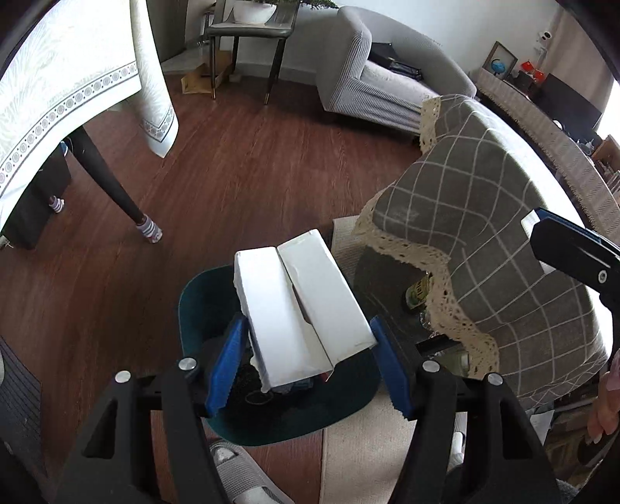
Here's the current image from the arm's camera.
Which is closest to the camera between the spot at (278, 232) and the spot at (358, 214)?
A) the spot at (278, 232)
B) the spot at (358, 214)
A

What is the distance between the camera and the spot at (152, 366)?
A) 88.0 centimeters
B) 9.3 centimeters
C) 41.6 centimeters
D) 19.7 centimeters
C

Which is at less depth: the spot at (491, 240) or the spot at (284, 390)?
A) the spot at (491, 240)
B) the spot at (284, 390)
A

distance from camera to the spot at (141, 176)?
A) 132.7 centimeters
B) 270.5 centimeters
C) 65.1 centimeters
C

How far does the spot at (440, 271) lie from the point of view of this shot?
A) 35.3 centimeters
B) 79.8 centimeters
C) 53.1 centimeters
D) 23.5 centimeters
D

